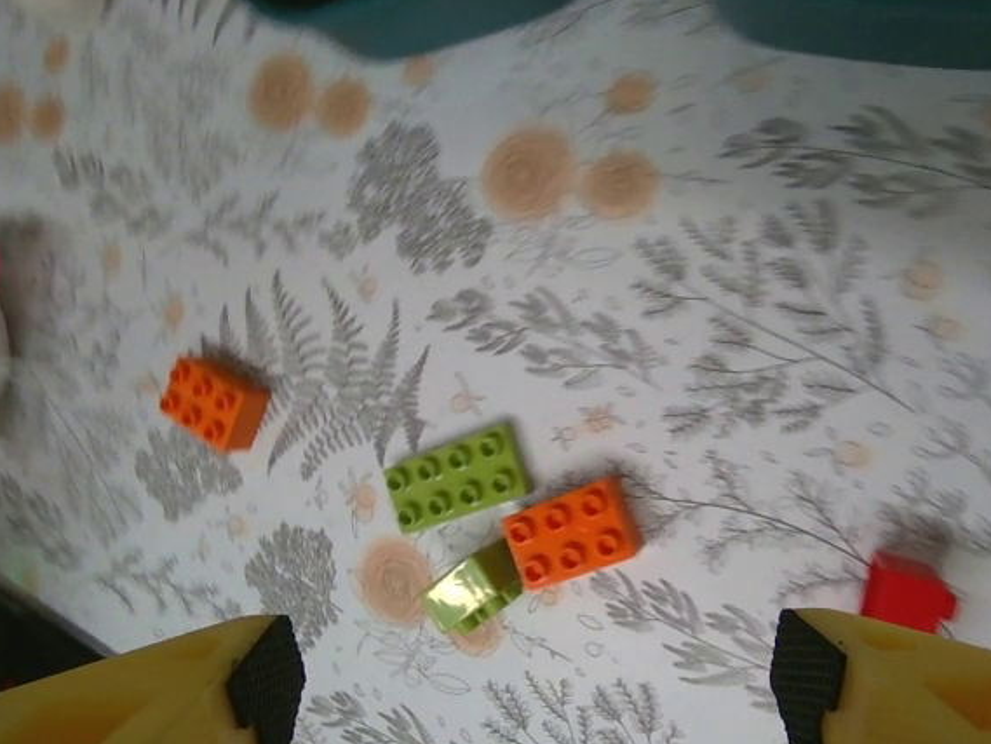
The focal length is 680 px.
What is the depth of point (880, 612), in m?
0.22
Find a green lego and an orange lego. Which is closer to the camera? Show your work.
Green lego: pixel (476, 473), depth ≈ 29.3 cm
Orange lego: pixel (584, 532), depth ≈ 26.5 cm
Depths: 26.5 < 29.3
Answer: orange lego
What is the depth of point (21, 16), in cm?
41.7
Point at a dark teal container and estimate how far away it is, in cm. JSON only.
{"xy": [448, 6], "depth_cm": 26.3}
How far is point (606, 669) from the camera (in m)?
0.28
